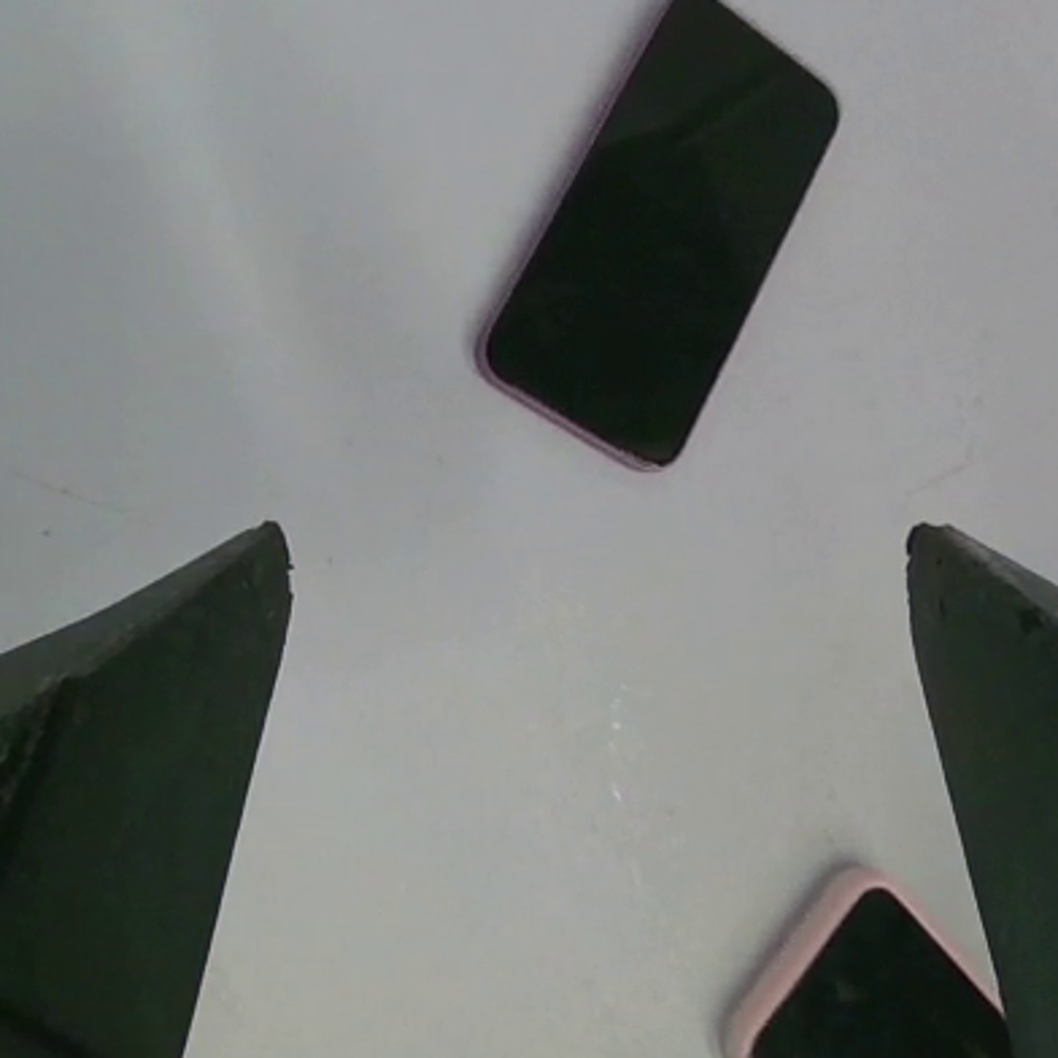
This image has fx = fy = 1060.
### I'm curious how wide the phone at column 614, row 330 is.
A gripper closing on the phone at column 614, row 330 needs an opening of about 0.069 m.

